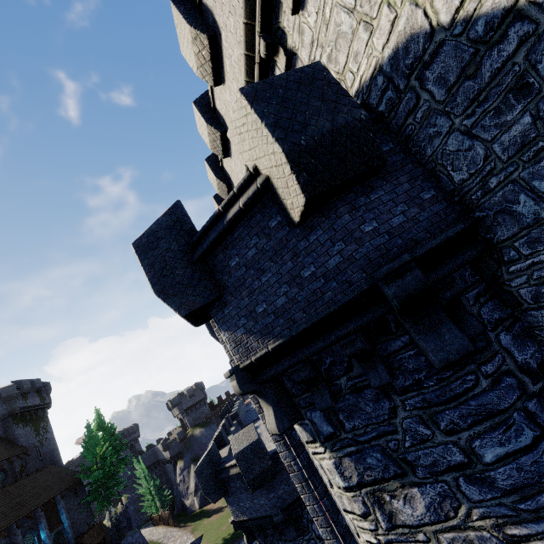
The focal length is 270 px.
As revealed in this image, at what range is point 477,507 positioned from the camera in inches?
140

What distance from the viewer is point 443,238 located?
362 cm

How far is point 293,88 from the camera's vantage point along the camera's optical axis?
3686 mm

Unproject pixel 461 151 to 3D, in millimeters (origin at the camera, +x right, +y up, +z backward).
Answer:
(2465, 1561, -3529)

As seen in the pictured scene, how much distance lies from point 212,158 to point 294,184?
1096 cm

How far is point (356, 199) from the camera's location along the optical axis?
12.5 feet

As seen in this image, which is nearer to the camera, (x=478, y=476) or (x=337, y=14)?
(x=478, y=476)

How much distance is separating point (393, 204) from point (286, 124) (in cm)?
182

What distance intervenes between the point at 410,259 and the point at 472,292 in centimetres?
151

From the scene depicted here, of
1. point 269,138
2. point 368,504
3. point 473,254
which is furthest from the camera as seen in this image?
point 368,504

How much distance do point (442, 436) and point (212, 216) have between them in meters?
4.85

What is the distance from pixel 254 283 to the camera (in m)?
4.65

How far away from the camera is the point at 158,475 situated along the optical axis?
2261 inches

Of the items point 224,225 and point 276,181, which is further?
point 224,225

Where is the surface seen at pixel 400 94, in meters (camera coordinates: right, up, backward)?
(1.84, 2.53, -3.89)

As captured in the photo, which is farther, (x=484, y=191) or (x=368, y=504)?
(x=368, y=504)

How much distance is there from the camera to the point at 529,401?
3.54 metres

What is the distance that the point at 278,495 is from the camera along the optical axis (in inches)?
490

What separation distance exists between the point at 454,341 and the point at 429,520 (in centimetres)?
278

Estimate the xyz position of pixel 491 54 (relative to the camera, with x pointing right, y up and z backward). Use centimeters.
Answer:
(228, 226, -283)

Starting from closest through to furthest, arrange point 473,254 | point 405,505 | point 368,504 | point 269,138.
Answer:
point 269,138, point 473,254, point 405,505, point 368,504

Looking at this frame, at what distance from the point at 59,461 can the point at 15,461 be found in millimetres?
7098

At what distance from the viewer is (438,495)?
3.81m
